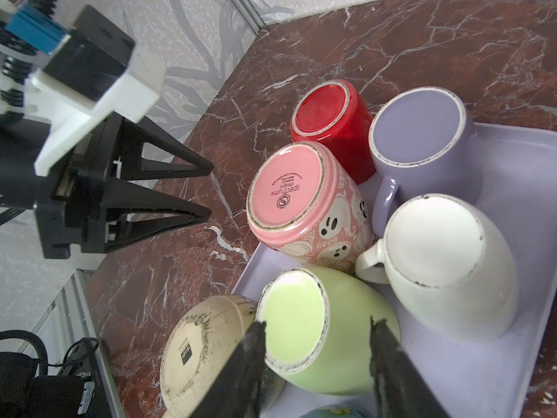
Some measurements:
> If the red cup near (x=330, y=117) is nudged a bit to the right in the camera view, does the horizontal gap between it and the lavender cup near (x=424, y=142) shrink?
yes
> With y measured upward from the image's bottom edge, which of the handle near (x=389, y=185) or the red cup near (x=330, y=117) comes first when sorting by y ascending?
the handle
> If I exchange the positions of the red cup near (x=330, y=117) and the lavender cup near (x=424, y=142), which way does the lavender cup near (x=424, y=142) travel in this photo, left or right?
left
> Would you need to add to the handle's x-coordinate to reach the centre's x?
no
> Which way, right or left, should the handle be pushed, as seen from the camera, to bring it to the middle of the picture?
left
